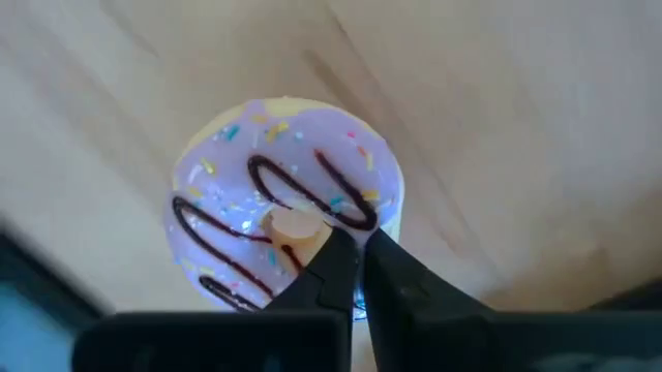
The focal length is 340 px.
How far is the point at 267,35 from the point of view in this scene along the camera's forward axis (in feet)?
0.397

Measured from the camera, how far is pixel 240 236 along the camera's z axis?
0.104 metres

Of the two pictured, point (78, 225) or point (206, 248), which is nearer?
point (206, 248)

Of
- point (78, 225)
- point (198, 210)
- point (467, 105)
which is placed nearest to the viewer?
point (198, 210)

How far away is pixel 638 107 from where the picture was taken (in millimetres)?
128

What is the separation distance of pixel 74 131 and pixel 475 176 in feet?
0.546

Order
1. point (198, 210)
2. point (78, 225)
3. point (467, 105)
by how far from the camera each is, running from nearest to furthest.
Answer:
point (198, 210) < point (467, 105) < point (78, 225)

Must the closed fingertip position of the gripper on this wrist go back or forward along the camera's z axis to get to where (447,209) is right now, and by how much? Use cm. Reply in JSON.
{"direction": "forward", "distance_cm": 3.7}

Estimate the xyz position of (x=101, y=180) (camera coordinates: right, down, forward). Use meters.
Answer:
(-0.099, -0.002, 0.145)

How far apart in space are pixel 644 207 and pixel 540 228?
44 mm

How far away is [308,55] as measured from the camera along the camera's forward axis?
0.123 metres

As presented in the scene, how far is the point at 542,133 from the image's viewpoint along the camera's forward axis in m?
0.132

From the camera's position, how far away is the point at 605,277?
157 mm

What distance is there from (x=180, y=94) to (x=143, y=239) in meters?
0.072

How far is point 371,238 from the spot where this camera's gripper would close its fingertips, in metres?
0.017

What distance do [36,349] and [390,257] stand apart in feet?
0.730

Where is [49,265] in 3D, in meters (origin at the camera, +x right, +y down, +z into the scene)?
(-0.139, 0.039, 0.164)

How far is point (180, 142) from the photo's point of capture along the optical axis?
137 mm

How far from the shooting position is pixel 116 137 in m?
0.138

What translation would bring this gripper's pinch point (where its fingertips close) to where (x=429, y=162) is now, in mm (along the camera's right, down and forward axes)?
(30, -28, 29)

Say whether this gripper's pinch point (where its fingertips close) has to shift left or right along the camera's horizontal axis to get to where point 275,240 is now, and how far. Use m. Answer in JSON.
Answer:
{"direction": "left", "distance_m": 0.028}

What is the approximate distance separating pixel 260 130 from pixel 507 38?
0.310 ft

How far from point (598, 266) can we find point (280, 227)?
151 mm

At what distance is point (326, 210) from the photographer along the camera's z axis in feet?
0.325

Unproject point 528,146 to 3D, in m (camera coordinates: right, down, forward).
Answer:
(0.079, -0.016, 0.135)

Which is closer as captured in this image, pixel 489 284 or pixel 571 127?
pixel 571 127

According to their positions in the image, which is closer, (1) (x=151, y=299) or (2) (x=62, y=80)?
(2) (x=62, y=80)
